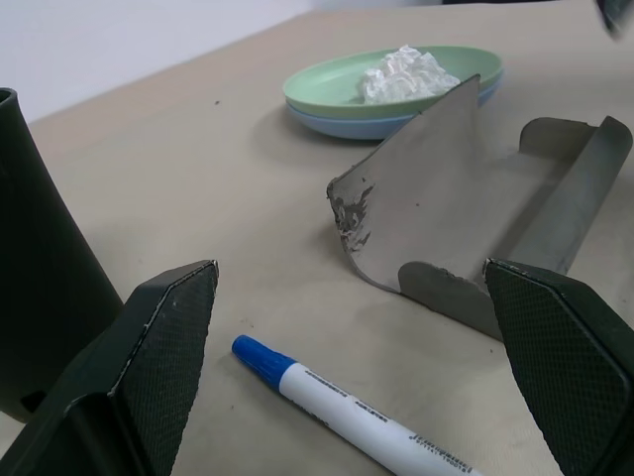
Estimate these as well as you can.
> For the light blue plate at (371, 123) and the surface at (411, 249), how much farther from the camera is the first, in mm? Roughly is fine.
90 mm
> For the mint green plate at (332, 83) and the crumpled white tissue at (406, 70), how much farther from the camera is the first, in mm? Roughly is fine.
92 mm
> For the surface at (487, 192) and the surface at (451, 302), how much farther from the camera is the first, in mm? Roughly is fine.
63 mm
